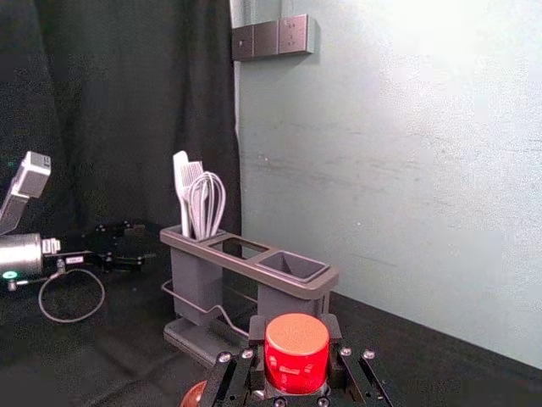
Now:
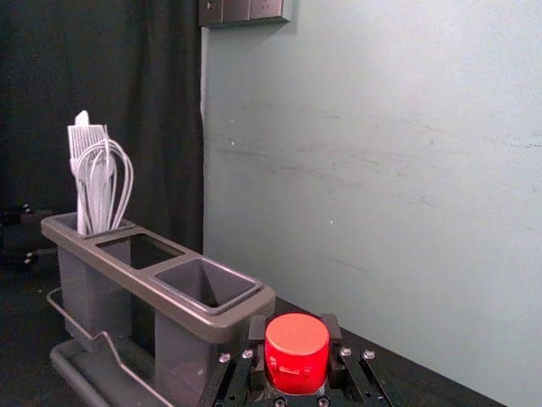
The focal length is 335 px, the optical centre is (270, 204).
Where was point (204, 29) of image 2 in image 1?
[237, 62]
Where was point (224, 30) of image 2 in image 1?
[254, 62]
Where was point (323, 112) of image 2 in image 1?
[347, 129]
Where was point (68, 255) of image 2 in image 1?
[181, 255]
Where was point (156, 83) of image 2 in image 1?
[197, 112]
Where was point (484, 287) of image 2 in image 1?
[498, 273]
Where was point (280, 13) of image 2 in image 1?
[305, 48]
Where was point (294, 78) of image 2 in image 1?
[319, 101]
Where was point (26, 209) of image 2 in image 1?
[127, 224]
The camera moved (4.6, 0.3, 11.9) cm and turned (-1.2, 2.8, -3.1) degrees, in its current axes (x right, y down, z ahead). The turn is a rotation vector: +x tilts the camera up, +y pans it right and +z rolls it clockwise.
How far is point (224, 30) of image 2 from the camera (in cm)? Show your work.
Same point in image 1: (254, 62)
Lens distortion: small
Without the rotation = (254, 62) rotated by (1.2, -2.8, 3.1) degrees = (245, 52)
Shift in y = 52 - 30 = 22 px
Pixels from centre = 52 - 204 = -152 px
Depth = (focal length · move down - pixels from centre · move ahead) / shift = (335 · 0.3 - (-152) · 11.9) / 22 = (100.5 - (-1808.8)) / 22 = 1909.3 / 22 = 86.8 cm
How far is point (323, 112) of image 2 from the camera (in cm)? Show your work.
Same point in image 1: (347, 129)
Lens distortion: small
Without the rotation = (347, 129) rotated by (1.2, -2.8, 3.1) degrees = (334, 126)
Shift in y = 126 - 112 = 14 px
Pixels from centre = 126 - 204 = -78 px
Depth = (focal length · move down - pixels from centre · move ahead) / shift = (335 · 0.3 - (-78) · 11.9) / 14 = (100.5 - (-928.2)) / 14 = 1028.7 / 14 = 73.5 cm
